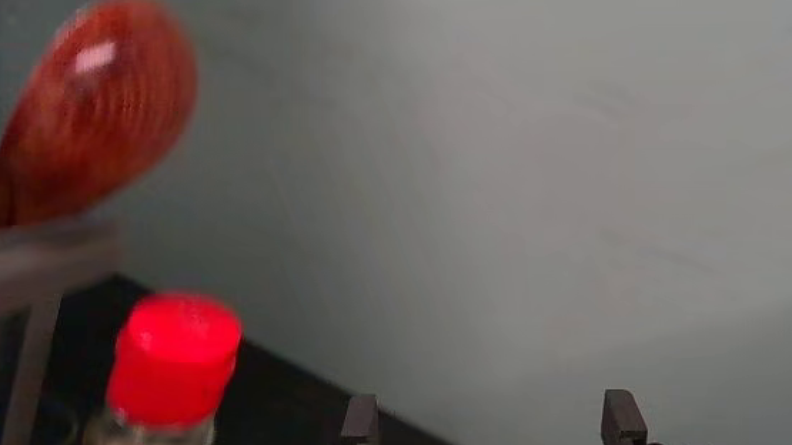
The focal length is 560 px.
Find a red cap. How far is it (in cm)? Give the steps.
Position in the image: (177, 341)
Endpoints: (161, 423), (187, 296)
Span in pixels = √((187 − 161)² + (423 − 296)²) = 130 px
True span ≈ 3.6 cm
Depth = focal length × true span / span in pixels = 560 × 3.6 / 130 = 15.5 cm
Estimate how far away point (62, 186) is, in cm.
15.6
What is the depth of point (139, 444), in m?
0.15
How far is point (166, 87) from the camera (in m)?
0.16
